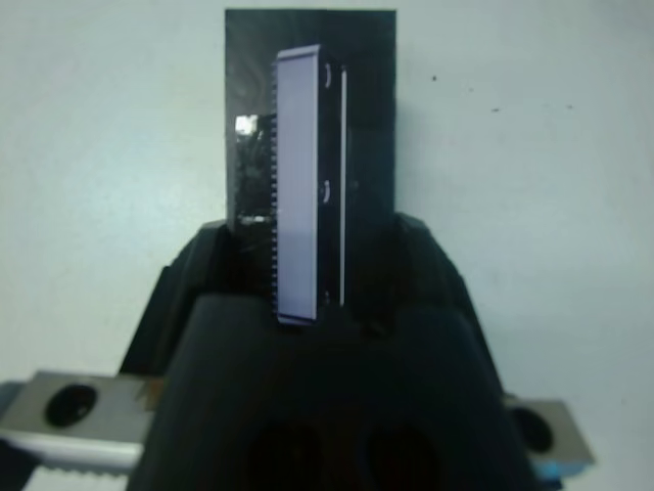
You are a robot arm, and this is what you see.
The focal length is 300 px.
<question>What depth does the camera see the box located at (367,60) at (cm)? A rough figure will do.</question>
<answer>9cm</answer>
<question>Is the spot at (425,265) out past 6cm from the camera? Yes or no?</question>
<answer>Yes</answer>
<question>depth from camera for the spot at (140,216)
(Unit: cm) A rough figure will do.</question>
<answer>14cm</answer>
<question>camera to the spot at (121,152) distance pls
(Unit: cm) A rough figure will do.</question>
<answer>14cm</answer>
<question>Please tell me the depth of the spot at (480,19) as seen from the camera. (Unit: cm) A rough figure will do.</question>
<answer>15cm</answer>
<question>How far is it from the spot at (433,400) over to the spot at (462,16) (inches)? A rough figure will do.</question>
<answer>7in</answer>
